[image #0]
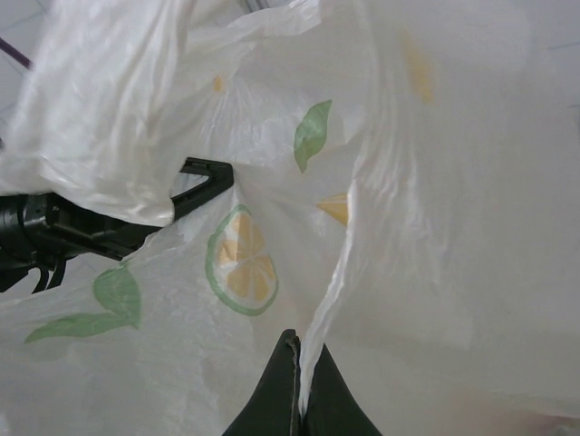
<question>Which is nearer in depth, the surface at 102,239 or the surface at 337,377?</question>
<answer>The surface at 337,377</answer>
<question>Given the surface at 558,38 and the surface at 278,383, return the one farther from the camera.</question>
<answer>The surface at 558,38</answer>
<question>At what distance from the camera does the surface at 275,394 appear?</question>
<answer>Approximately 62 mm</answer>
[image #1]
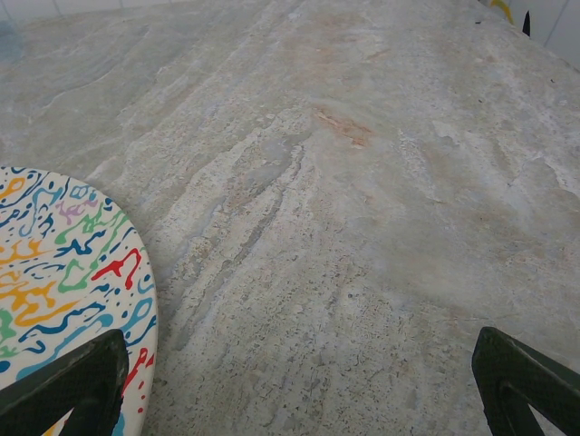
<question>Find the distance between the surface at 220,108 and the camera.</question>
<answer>Approximately 250 mm</answer>
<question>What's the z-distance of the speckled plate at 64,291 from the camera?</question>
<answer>Approximately 148 mm</answer>
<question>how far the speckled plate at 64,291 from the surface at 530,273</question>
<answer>Approximately 196 mm</answer>
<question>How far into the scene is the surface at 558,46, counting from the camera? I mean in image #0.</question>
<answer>Approximately 426 mm</answer>
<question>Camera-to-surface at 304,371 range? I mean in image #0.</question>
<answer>Approximately 70 mm</answer>
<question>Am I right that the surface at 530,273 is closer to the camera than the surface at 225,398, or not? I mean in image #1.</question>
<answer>No</answer>
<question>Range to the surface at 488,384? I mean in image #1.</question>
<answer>Approximately 87 mm</answer>
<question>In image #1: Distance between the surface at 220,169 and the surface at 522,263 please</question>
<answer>Approximately 157 mm</answer>
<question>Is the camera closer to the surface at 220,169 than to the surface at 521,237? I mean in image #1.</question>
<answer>No</answer>
